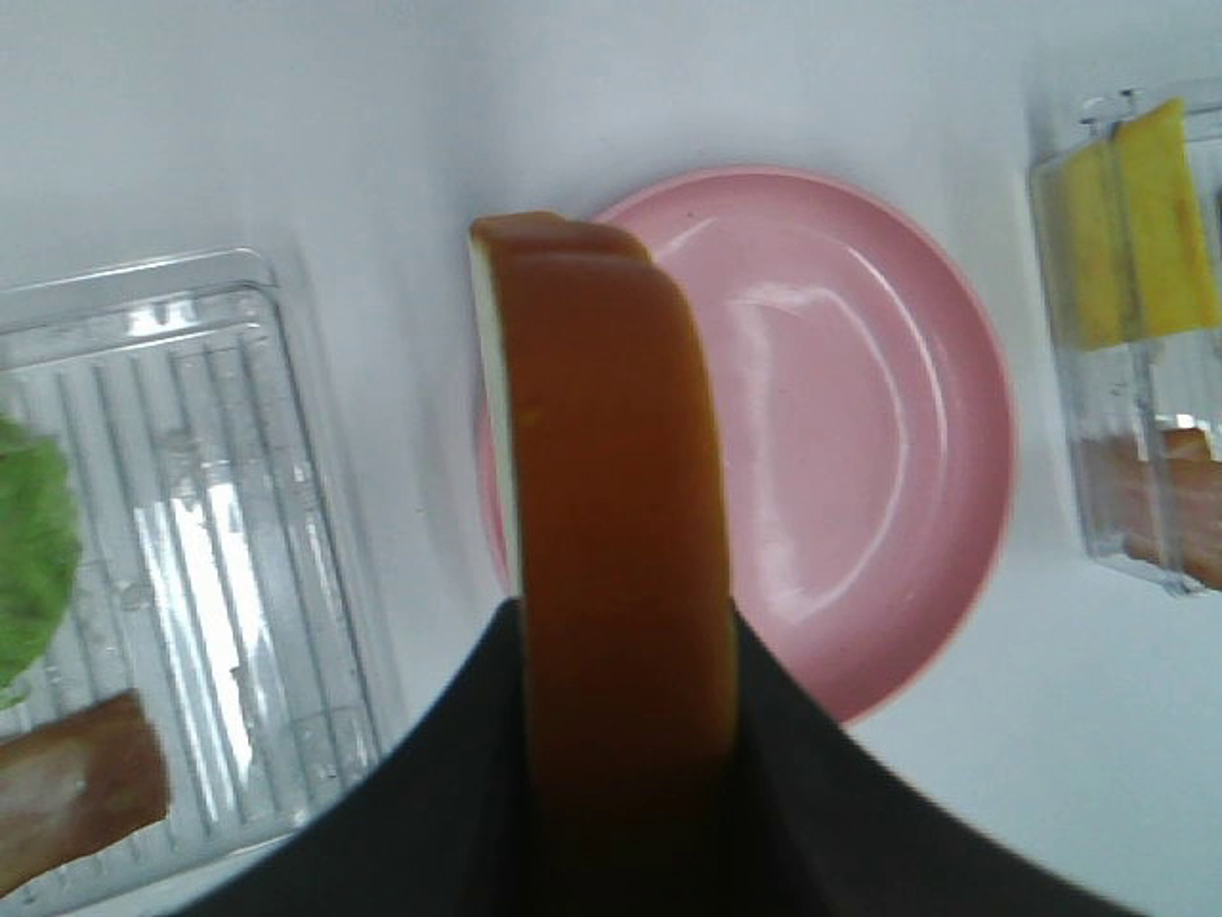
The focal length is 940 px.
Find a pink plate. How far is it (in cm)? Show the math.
Pixel: (854, 358)
Edge pixels: (758, 168), (932, 654)
Size in pixels = √((932 − 758)² + (654 − 168)²) = 516 px
Real size ≈ 19.4 cm
Distance from the camera = focal length × real size / size in pixels = 940 × 19.4 / 516 = 35.3 cm
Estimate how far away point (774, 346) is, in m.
0.367
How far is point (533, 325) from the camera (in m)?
0.084
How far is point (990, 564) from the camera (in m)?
0.363
